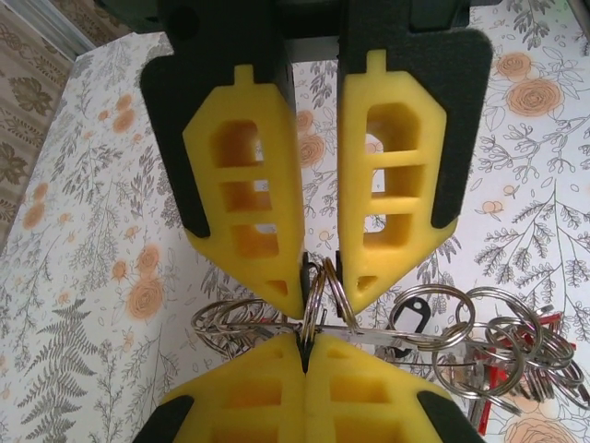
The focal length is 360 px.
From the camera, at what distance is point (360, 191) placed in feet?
0.256

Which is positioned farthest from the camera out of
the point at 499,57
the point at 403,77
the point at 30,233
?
the point at 30,233

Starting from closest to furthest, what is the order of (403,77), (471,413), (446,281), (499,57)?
1. (403,77)
2. (471,413)
3. (446,281)
4. (499,57)

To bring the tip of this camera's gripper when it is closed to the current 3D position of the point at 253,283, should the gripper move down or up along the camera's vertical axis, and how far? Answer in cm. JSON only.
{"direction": "up", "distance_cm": 1.9}

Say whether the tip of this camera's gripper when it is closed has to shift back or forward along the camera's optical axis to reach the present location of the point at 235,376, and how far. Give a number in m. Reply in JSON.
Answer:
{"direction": "back", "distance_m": 0.024}

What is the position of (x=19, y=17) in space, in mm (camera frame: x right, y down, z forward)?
(-482, -353, 617)

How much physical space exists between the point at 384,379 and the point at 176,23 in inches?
3.10

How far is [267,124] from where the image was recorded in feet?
0.239

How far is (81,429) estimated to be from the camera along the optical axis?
326 millimetres

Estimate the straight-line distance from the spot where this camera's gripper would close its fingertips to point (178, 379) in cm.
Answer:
26.3

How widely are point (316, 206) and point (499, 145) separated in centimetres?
16.0

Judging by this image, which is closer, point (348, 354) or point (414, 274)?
point (348, 354)

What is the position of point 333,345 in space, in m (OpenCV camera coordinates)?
(0.008, 0.028, 0.083)

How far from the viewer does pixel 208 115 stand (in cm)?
7.3

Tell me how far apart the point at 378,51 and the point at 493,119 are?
286 mm

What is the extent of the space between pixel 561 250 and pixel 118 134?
0.527m

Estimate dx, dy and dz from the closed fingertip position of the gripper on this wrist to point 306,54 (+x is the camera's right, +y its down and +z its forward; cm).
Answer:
(0.1, -8.3, 1.1)

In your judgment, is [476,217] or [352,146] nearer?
[352,146]

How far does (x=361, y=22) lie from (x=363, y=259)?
5.0cm

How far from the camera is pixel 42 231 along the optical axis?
1.559 ft

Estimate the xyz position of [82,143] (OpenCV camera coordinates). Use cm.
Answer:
(-32.1, -11.7, 53.0)

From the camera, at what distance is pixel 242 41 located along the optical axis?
6.7cm

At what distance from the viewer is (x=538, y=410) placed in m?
0.214

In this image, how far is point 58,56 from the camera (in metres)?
0.673

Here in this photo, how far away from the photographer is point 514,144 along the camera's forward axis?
0.286 metres

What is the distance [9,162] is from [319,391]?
2.253 ft
